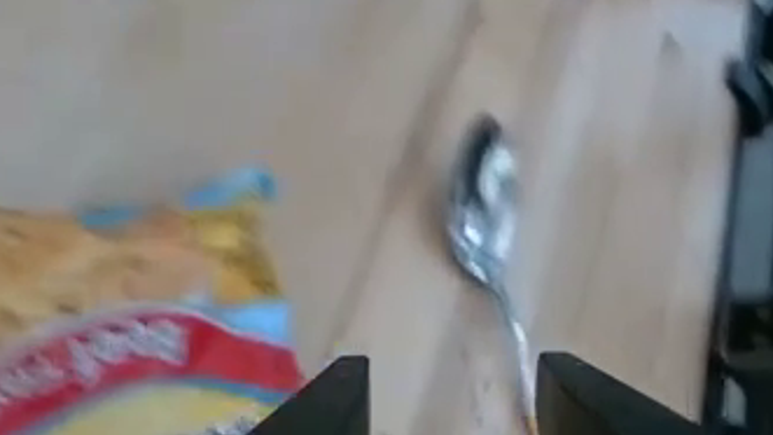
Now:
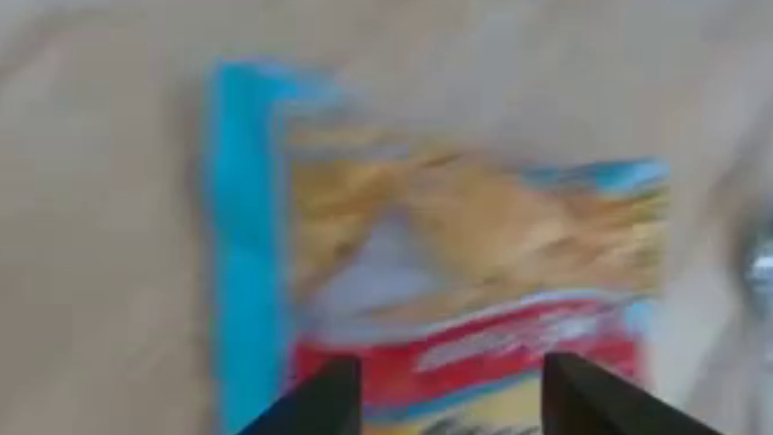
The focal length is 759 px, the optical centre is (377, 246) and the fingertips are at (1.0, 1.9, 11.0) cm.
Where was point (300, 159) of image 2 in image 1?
out of view
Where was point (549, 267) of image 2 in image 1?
[83, 294]
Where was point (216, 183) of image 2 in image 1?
out of view
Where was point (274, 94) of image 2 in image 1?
out of view
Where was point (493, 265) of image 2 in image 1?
[9, 307]
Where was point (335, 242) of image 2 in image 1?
out of view
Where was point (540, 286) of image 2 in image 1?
[75, 314]
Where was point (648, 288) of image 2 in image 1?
[263, 289]
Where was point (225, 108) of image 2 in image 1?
out of view
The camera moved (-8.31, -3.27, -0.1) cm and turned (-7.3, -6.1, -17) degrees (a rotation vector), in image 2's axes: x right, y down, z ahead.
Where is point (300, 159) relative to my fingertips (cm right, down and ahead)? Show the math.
Match in image 1: out of view, so can't triangulate
Depth by eye ≈ 15.9 cm
Right of the camera = (x - centre x) × depth / focal length = (300 - 377) × 15.9 / 759 = -1.6 cm
Down from the camera = (y - centre y) × depth / focal length = (159 - 246) × 15.9 / 759 = -1.8 cm
From the fingertips = (right, down, depth) - fingertips = (-1.6, -1.8, 15.9) - (1.0, 1.9, 11.0) = (-2.6, -3.7, 4.9) cm
Between the fingers? no
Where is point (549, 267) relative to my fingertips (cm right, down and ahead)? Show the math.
Match in image 1: (83, 294)
Lens distortion: small
With the camera's turn undone = (83, 294) rotated by (7.3, 6.1, 17) degrees = (183, 124)
Parallax in x = 183 - 549 = -366 px
Pixels from centre = 183 - 377 = -194 px
Depth = (focal length × move right - pixels from centre × move ahead) / parallax = (759 × (-8.31) - (-194) × (-0.1)) / (-366) = (-6307.29 - 19.4) / (-366) = -6326.69 / (-366) = 17.3 cm
Right of the camera = (x - centre x) × depth / focal length = (549 - 377) × 17.3 / 759 = 3.9 cm
Down from the camera = (y - centre y) × depth / focal length = (267 - 246) × 17.3 / 759 = 0.5 cm
From the fingertips = (right, down, depth) - fingertips = (3.9, 0.5, 17.3) - (1.0, 1.9, 11.0) = (2.9, -1.4, 6.3) cm
Between the fingers? no
